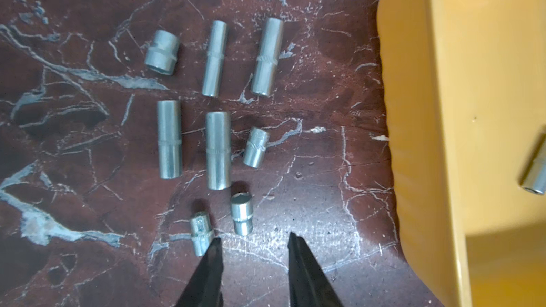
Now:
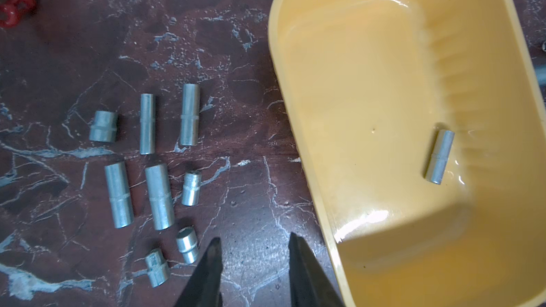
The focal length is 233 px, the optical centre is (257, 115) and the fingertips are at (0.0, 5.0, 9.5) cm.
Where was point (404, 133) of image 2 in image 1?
[507, 129]
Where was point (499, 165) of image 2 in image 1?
out of view
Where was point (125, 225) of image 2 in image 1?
[171, 178]
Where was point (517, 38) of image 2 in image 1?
out of view
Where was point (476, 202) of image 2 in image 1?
out of view
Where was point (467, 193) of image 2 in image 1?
out of view
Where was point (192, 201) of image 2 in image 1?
[256, 162]
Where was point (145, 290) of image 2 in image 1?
[182, 258]
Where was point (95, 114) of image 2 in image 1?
[156, 34]
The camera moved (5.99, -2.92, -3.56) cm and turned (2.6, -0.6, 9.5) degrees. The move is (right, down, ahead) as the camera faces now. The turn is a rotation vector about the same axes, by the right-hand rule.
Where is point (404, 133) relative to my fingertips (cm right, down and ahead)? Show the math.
Match in image 1: (507, 129)
Lens distortion: small
Corrected for the turn = (507, 129) rotated by (-2.6, 0.6, -9.5) degrees = (512, 98)
Shift in x = 512 - 404 = 108 px
Pixels from centre = 512 - 257 = 255 px
Depth = (focal length × move right - pixels from centre × move ahead) / shift = (233 × 5.99 - 255 × (-3.56)) / 108 = (1395.67 - (-907.8)) / 108 = 2303.47 / 108 = 21.3 cm
Right of the camera ≈ 13.5 cm
Down from the camera ≈ 1.5 cm
Offset = (right, down, depth) - fingertips = (13.5, 1.5, 21.3) - (0.0, 5.0, 9.5) = (13.5, -3.5, 11.8) cm
Between the fingers? no
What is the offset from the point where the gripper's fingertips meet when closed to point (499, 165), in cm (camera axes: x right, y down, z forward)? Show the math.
Match in image 1: out of view, so can't triangulate
Depth by eye ≈ 18.1 cm
Right of the camera ≈ 18.9 cm
Down from the camera ≈ 3.6 cm
Offset = (right, down, depth) - fingertips = (18.9, 3.6, 18.1) - (0.0, 5.0, 9.5) = (18.9, -1.4, 8.6) cm
Between the fingers? no
